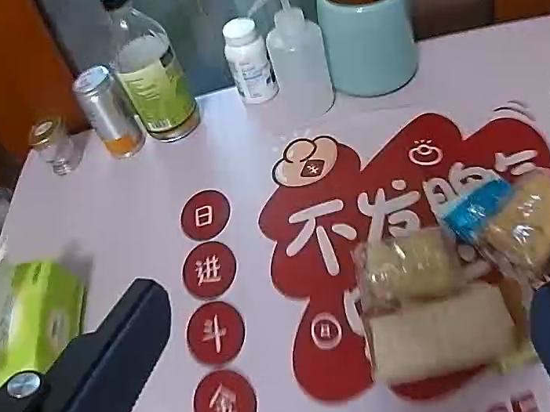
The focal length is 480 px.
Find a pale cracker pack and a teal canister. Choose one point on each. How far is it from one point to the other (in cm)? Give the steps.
Pale cracker pack: at (442, 333), depth ≈ 34.4 cm
Teal canister: at (366, 36), depth ≈ 50.5 cm
Difference in the image plane ≈ 26.6 cm
Depth difference = 50.5 − 34.4 = 16.1 cm
Straight-line distance = √(difference in the image plane² + depth difference²) = √(26.6² + 16.1²) = 31.1 cm
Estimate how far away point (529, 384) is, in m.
0.325
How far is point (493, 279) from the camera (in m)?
0.391
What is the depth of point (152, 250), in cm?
46.0
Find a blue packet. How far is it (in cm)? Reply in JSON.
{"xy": [472, 208], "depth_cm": 41.9}
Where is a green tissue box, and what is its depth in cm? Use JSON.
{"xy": [33, 314], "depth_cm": 34.4}
